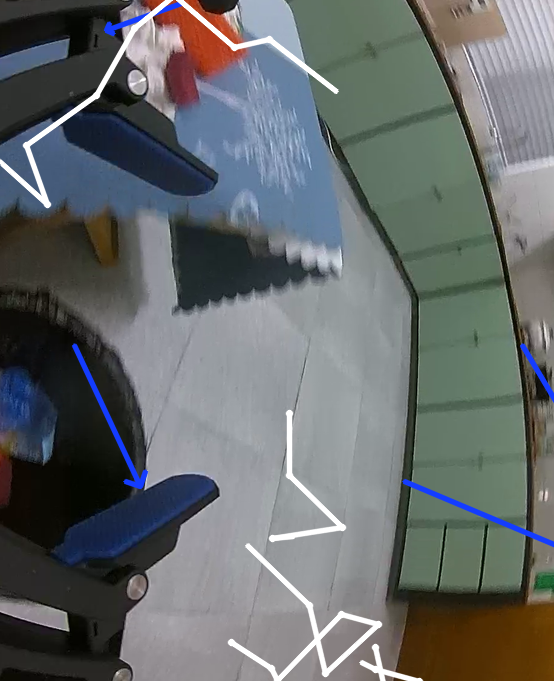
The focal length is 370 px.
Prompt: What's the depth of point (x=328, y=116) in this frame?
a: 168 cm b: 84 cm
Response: a

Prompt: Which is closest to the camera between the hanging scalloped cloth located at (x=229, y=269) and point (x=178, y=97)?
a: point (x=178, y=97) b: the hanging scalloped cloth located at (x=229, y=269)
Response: a

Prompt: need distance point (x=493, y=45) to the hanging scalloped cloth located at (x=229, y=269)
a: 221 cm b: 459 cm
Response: a

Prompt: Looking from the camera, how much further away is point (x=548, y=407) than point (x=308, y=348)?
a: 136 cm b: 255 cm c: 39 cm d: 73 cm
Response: c

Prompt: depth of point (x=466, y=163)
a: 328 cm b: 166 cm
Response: b

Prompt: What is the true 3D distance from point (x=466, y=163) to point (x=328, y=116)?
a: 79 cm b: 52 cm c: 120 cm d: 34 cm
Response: a

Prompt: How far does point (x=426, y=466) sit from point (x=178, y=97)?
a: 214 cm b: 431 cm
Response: a

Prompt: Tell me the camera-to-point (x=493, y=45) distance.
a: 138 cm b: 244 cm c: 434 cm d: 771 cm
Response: a

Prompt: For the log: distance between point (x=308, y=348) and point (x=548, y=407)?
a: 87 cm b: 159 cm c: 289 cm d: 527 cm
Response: b

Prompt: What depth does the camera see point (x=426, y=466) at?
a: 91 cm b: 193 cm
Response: b

